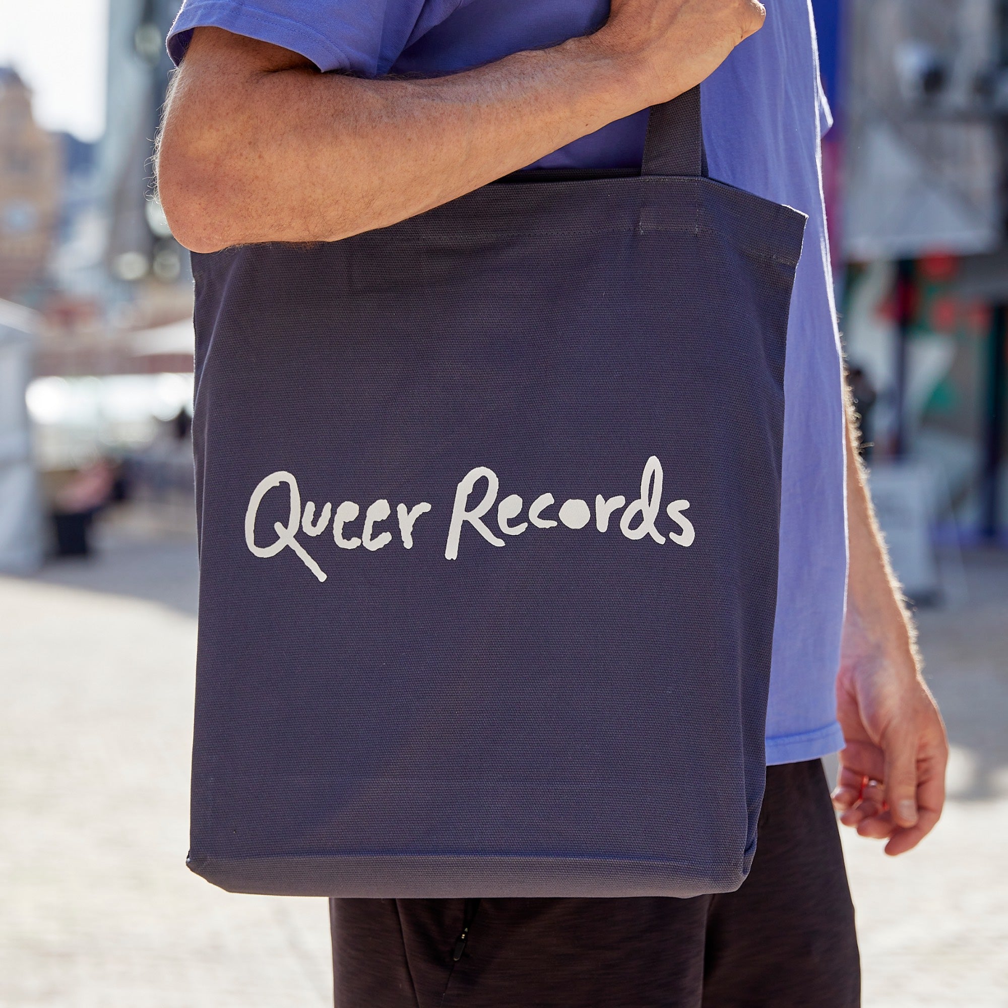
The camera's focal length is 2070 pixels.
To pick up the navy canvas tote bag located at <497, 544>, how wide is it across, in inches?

14.0

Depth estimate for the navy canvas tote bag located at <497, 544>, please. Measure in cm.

124.3

